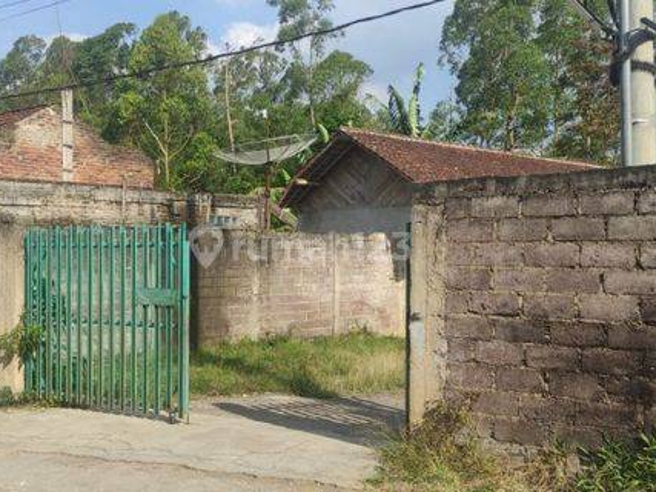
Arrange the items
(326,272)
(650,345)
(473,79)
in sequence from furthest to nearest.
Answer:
(473,79) → (326,272) → (650,345)

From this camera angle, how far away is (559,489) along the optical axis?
598 centimetres

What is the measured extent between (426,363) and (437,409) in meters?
0.34

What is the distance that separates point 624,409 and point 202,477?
2909 millimetres

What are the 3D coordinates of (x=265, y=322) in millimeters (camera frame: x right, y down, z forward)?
(-992, 1196, 15000)

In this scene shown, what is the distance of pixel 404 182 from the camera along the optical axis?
60.8 ft

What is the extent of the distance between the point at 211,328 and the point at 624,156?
8.14 m

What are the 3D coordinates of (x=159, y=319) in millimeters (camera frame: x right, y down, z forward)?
(-1504, 649, 8459)

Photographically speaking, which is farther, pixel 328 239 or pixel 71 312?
pixel 328 239

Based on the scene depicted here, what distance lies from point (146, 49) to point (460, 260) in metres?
27.0

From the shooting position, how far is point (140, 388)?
28.9 ft

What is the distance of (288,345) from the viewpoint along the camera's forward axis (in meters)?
14.6

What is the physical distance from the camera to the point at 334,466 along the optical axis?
6813mm

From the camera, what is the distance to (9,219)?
959cm

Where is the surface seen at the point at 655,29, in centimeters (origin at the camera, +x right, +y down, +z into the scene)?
(254, -168, 751)

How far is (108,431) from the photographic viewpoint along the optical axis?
8.28 metres

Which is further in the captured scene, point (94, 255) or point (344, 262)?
point (344, 262)

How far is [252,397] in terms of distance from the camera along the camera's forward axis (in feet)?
35.7

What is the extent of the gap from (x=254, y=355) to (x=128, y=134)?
21111 mm

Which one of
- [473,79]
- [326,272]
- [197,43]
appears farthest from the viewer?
[197,43]

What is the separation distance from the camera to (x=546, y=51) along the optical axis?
2965 cm

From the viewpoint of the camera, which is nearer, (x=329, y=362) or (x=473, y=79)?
(x=329, y=362)

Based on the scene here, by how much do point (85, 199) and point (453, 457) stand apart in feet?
33.4
